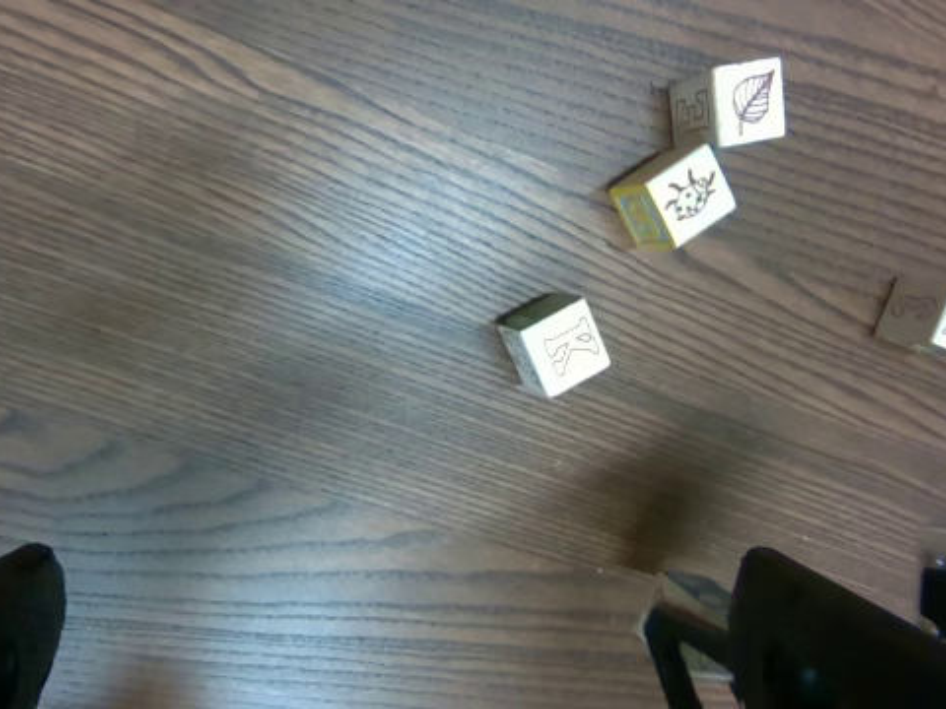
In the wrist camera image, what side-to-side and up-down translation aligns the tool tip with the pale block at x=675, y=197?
11.2 cm right and 1.8 cm up, roughly.
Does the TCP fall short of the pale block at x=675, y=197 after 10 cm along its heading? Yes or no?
Yes.
